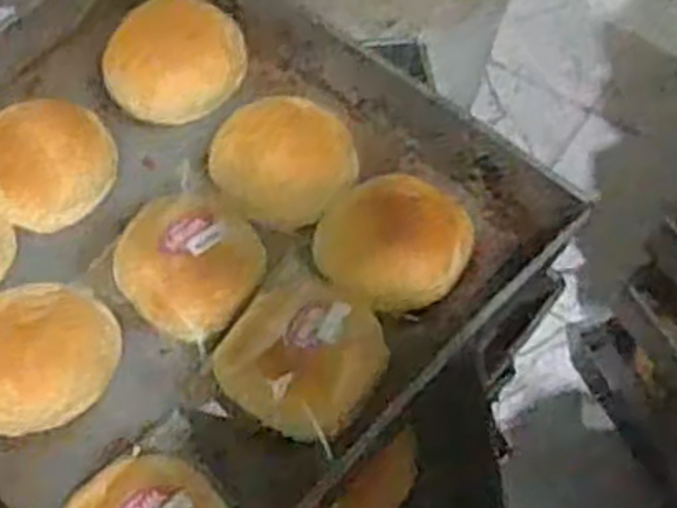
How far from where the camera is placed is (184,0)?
0.708 m

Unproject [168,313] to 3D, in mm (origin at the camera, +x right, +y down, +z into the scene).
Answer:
(-107, 37, 600)

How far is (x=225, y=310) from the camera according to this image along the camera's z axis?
2.018ft

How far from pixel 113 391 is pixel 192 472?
9.5cm

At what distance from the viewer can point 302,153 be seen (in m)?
0.655

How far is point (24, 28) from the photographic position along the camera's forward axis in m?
0.703

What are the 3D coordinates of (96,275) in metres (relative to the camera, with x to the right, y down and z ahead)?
(-0.157, 0.014, 0.621)

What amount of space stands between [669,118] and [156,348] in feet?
2.922

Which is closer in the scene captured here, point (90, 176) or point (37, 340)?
point (37, 340)

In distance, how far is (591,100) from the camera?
1311mm

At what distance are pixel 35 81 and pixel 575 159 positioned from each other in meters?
0.728

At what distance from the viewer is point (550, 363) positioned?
1.082 meters

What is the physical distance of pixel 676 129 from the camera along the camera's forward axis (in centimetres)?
130.2

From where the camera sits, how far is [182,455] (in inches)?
22.31

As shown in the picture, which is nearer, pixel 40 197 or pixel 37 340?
pixel 37 340

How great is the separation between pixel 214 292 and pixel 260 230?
62mm

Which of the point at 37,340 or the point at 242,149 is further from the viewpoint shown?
the point at 242,149

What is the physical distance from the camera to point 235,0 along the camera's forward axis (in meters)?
0.751

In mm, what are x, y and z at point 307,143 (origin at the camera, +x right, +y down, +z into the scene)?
(-23, -74, 656)

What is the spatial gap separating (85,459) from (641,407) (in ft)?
2.131

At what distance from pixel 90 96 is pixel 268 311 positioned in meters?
0.255
